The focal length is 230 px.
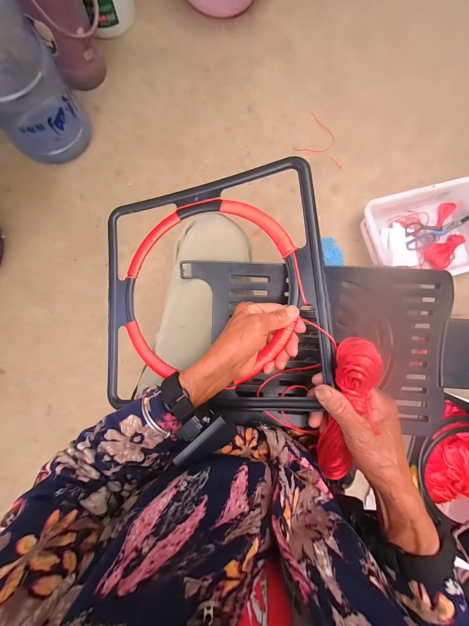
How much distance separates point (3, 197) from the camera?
0.733 m

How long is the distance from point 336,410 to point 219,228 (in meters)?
0.274

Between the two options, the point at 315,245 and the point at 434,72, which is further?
the point at 434,72

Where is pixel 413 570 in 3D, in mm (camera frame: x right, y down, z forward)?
(178, 254, 227)

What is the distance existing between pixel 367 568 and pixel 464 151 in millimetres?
1400

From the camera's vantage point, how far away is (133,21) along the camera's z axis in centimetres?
88.6

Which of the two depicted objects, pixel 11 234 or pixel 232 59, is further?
pixel 232 59

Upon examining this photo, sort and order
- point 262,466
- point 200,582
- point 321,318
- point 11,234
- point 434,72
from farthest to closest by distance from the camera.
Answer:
point 434,72 > point 11,234 > point 321,318 > point 262,466 > point 200,582

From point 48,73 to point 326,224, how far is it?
2.980 feet

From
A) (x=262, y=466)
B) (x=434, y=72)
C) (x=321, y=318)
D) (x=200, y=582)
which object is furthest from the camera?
(x=434, y=72)

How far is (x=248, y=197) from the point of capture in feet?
2.701

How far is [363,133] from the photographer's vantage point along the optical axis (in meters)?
0.901

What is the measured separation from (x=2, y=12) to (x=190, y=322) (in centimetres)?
81.4

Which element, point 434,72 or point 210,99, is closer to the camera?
point 210,99

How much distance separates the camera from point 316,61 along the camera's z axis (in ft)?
3.177

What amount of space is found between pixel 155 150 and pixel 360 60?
3.252 ft

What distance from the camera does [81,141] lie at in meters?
0.748

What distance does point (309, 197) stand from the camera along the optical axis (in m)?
0.300

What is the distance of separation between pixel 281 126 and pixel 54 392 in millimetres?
1202

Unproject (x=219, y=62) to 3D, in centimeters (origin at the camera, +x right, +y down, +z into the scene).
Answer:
(-5.8, -94.7, 86.8)

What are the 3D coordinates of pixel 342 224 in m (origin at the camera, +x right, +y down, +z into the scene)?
(0.394, -0.322, 0.836)

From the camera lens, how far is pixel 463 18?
3.595ft

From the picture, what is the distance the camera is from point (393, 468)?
22.6cm
